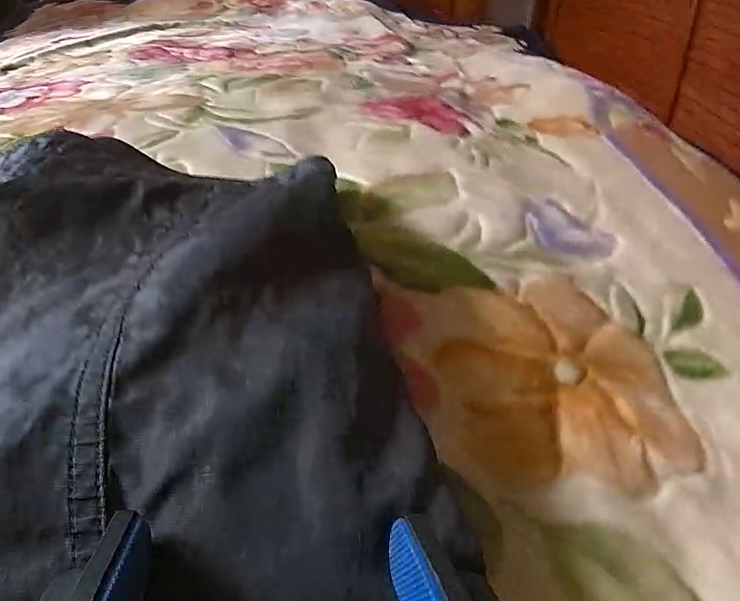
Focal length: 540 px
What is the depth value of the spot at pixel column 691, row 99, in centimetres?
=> 83.2 centimetres
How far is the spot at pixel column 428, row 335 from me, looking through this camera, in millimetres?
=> 277 millimetres
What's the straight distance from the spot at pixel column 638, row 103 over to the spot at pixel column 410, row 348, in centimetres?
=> 102.1 centimetres
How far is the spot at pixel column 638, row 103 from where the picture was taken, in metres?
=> 1.004 metres
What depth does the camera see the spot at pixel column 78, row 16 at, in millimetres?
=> 1234 millimetres
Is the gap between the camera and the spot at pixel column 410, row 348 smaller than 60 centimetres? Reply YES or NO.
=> YES
